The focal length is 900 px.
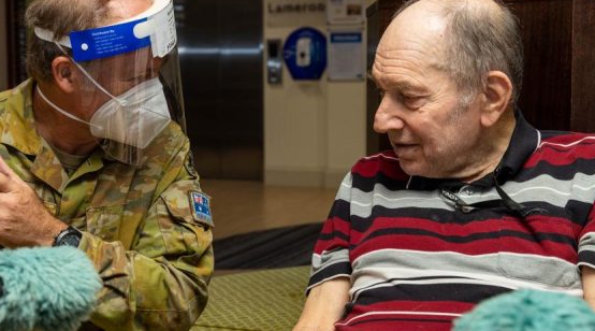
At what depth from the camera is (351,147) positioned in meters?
9.00

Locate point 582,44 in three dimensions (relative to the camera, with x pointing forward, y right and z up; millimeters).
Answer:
(2213, 686, 291)

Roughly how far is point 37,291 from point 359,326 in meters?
0.83

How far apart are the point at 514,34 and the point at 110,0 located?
30.1 inches

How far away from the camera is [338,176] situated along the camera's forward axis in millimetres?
9083

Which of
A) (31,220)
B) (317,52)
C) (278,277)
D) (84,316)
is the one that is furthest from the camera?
(317,52)

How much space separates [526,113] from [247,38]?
283 inches

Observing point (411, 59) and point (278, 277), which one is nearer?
point (411, 59)

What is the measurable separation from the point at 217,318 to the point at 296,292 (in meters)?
0.55

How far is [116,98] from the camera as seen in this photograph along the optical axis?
1.68 m

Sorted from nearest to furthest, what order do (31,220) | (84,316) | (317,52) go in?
1. (84,316)
2. (31,220)
3. (317,52)

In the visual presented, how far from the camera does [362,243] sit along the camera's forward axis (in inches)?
69.6

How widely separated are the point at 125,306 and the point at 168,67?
1.65 feet

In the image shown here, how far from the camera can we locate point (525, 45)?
2292 mm

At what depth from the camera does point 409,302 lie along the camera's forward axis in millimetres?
1655

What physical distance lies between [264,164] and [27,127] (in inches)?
304

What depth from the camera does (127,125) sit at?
1692mm

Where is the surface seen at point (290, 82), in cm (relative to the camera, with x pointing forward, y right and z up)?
(920, -7, 85)

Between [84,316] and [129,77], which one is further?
[129,77]

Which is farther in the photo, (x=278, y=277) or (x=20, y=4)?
(x=20, y=4)

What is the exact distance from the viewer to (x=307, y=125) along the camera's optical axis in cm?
920

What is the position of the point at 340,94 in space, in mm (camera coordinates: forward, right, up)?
(9018, 432, 711)

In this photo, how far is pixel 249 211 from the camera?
756cm
